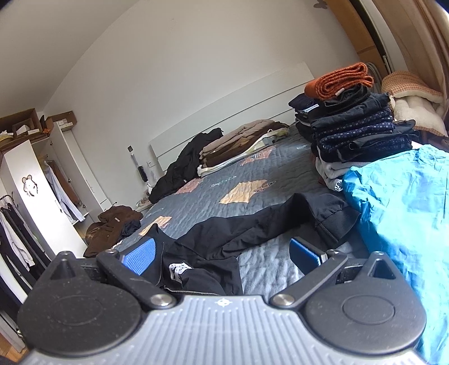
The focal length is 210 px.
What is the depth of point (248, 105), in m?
1.66
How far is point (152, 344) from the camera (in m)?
0.04
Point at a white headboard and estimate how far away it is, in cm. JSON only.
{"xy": [264, 99], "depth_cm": 161.8}
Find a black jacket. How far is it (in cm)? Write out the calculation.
Position in the image: (181, 171)
Edge pixels: (177, 158), (198, 175)
Span in pixels = √((198 − 177)² + (175 − 158)²) = 27 px
Physical span ≈ 21.1 cm
Distance from the camera = focal length × physical span ÷ span in pixels = 210 × 21.1 ÷ 27 = 164.1 cm
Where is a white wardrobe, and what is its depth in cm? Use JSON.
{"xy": [53, 230], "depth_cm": 161.4}
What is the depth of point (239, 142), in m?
1.42
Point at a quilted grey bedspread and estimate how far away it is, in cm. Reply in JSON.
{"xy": [262, 180], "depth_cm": 88.2}
